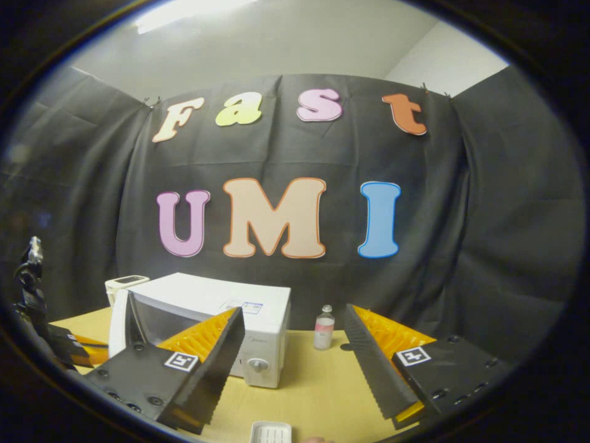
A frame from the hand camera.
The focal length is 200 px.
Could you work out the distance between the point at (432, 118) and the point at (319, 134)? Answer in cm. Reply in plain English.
Estimated: 57.8 cm.
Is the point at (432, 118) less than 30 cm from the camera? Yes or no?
no
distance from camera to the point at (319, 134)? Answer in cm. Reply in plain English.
Approximately 69.0 cm.
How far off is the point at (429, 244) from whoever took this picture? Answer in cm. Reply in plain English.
The depth is 62.1 cm.
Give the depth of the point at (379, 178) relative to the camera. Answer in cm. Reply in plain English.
That's 65.9 cm.
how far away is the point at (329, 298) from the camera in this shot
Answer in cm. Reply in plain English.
That's 65.1 cm.
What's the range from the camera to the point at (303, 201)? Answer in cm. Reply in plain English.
Approximately 67.1 cm.
